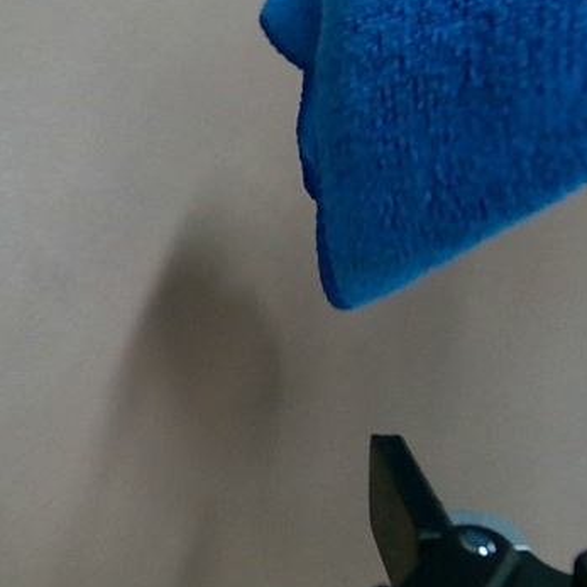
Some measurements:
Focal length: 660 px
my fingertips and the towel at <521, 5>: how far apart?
The gap is 13.3 centimetres.
